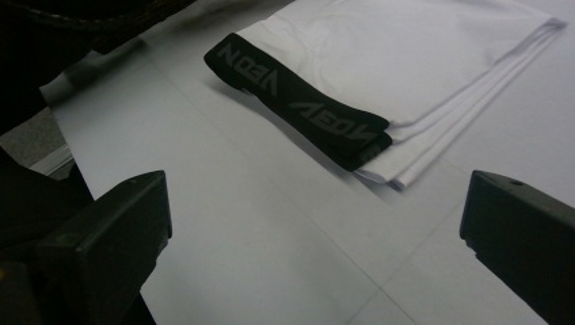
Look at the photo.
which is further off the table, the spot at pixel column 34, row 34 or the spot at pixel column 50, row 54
the spot at pixel column 34, row 34
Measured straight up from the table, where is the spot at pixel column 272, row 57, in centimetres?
2.4 cm
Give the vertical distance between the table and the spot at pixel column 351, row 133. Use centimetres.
2.4 cm
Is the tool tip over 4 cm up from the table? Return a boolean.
true
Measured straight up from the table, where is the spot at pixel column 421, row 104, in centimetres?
0.0 cm
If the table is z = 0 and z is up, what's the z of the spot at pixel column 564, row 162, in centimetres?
0.0 cm
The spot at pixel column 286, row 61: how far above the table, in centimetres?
1.9 cm
